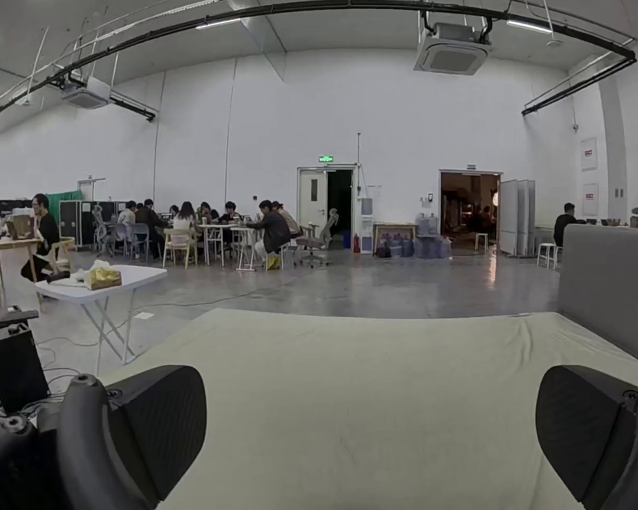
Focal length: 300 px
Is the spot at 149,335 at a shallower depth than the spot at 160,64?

yep

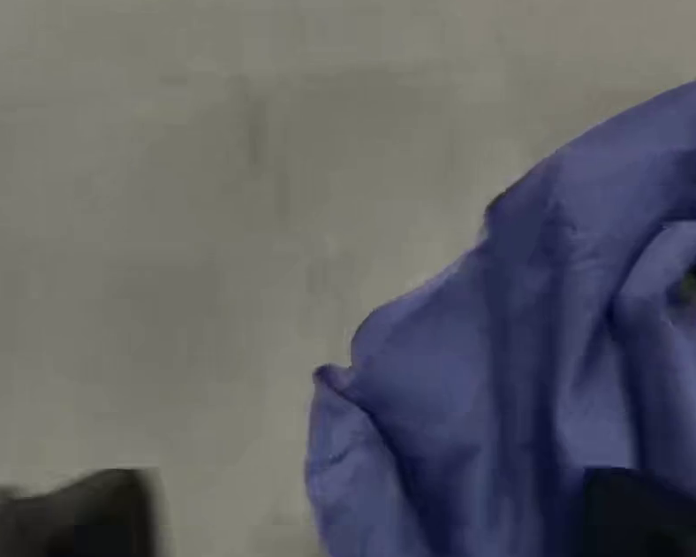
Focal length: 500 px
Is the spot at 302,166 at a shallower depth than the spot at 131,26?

yep

